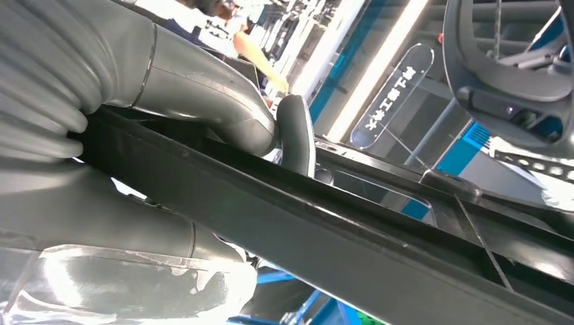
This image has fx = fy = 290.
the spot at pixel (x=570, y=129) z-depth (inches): 8.8
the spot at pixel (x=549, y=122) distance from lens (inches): 9.5
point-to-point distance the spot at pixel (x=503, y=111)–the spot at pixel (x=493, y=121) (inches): 0.6
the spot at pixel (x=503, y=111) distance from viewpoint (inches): 11.0
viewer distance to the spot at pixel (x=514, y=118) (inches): 10.6
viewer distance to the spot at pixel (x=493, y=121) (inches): 11.5
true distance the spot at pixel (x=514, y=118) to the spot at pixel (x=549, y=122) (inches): 1.2
